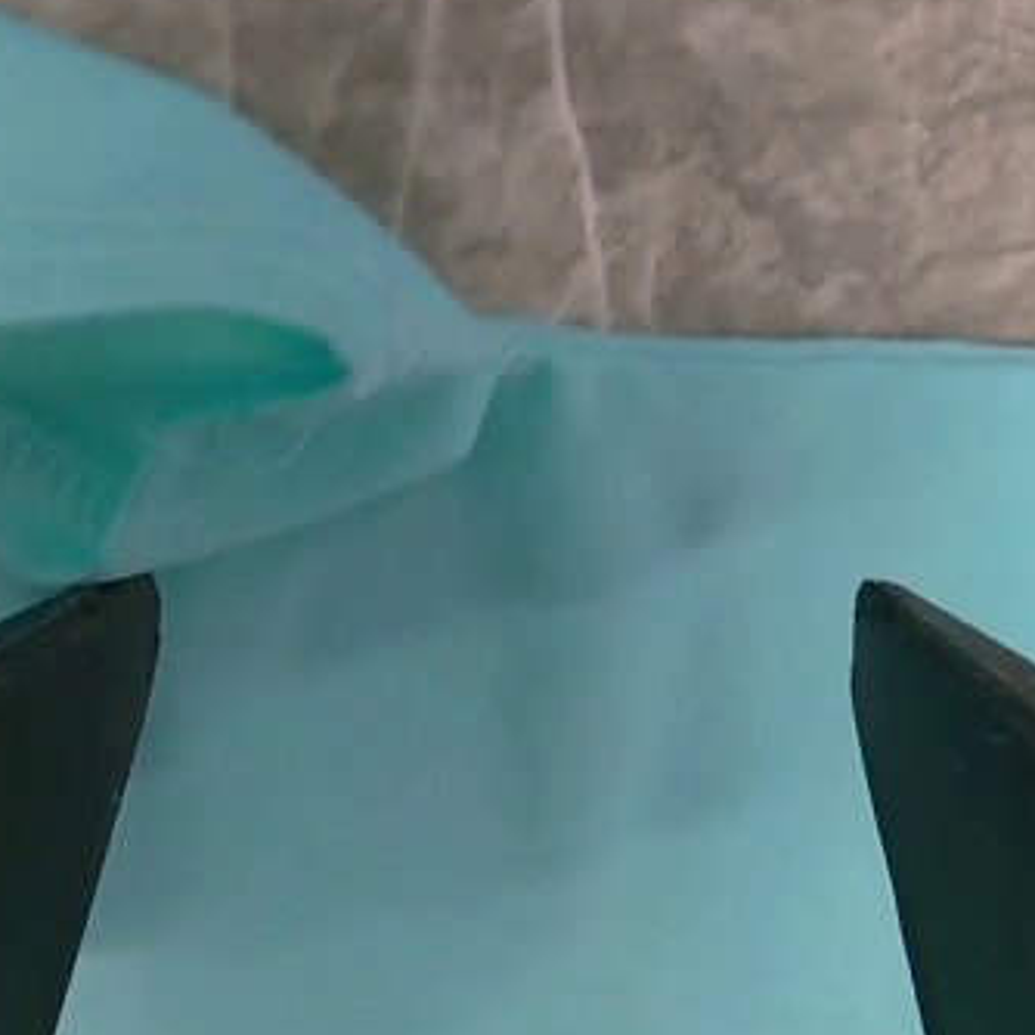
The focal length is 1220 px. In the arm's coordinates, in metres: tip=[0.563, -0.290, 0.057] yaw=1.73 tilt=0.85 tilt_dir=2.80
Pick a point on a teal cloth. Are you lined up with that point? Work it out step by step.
Teal cloth: pixel (494, 897)
Spot straight below the gripper: (397, 542)
Gap right in the picture ≈ 0.017 m
Gap up in the picture ≈ -0.064 m
Picture right, in the arm's axes = (cos(yaw), sin(yaw)) = (cos(1.73), sin(1.73)) = (-0.159, 0.987)
Picture up, in the arm's axes = (-sin(yaw), cos(yaw)) = (-0.987, -0.159)
Move = gap right × picture right + gap up × picture up = 0.017 × (-0.159, 0.987) + (-0.064) × (-0.987, -0.159) = (0.060, 0.027) m
Target = tip + move = (0.563, -0.290) + (0.060, 0.027) = (0.623, -0.263) m
Distance to move = √(0.060² + 0.027²) = 0.066 m
Lined up (within 0.02 m)? 0.066 ≥ 0.02, so no
